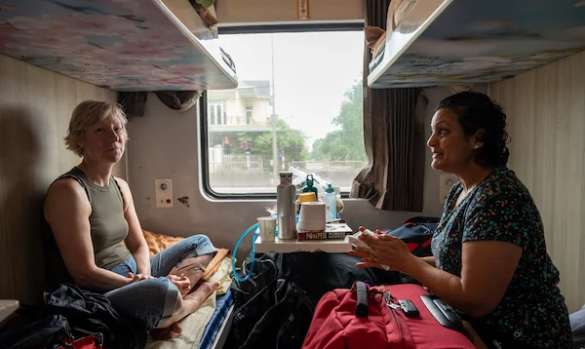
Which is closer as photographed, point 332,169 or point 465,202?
point 465,202

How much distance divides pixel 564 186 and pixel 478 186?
861 mm

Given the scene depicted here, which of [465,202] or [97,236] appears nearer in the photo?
[465,202]

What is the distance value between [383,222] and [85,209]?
1809 millimetres

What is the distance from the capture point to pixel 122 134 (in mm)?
1803

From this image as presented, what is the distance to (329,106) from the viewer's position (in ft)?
8.98

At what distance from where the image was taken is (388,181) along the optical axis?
99.9 inches

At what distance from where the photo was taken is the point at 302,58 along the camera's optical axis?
271 centimetres

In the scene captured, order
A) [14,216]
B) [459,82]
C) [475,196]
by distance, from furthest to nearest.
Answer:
1. [459,82]
2. [14,216]
3. [475,196]

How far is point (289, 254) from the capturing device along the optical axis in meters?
2.27

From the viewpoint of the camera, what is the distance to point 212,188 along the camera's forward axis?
9.21 ft

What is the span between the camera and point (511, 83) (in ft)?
7.34

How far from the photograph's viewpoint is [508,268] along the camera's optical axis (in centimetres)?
109

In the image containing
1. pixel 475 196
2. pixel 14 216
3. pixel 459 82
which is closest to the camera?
pixel 475 196

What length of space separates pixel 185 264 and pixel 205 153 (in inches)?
37.6

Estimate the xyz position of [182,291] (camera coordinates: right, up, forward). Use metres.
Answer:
(-0.49, -0.53, 1.76)

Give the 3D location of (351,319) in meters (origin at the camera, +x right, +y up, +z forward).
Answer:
(0.19, -0.46, 1.23)

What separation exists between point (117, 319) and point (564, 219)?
1928 mm

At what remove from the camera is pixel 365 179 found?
8.55ft

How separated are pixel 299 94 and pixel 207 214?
106cm

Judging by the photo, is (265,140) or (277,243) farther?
(265,140)

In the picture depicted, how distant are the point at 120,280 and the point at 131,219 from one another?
500 millimetres

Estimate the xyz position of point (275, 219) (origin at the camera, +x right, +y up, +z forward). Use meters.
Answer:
(-0.08, -0.21, 1.84)
